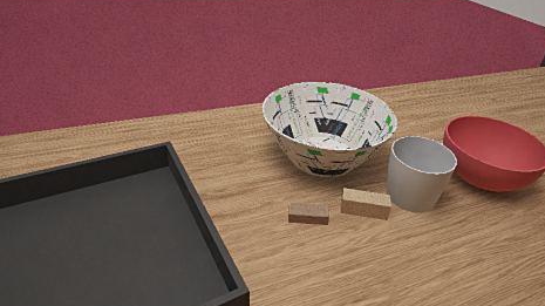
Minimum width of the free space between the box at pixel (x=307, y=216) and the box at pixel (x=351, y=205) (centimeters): 2
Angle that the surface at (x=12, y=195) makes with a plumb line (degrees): 0
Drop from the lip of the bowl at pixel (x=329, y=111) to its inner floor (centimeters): 10
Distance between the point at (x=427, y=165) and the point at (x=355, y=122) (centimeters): 17
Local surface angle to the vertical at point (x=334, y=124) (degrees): 33
